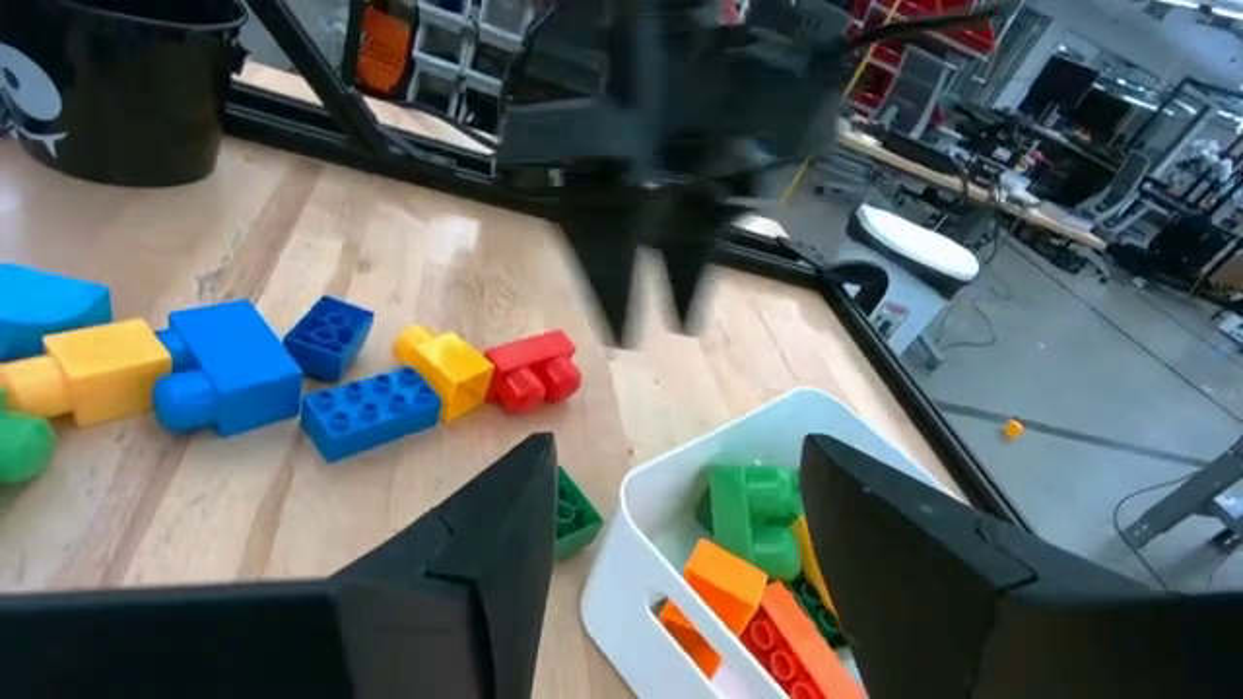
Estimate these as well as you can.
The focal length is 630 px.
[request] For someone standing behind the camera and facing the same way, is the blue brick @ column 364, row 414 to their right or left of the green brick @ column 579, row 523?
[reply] Left.
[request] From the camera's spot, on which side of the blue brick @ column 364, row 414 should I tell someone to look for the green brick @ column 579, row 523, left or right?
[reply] Right.
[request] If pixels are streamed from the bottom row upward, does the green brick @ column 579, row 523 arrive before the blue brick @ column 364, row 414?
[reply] Yes.
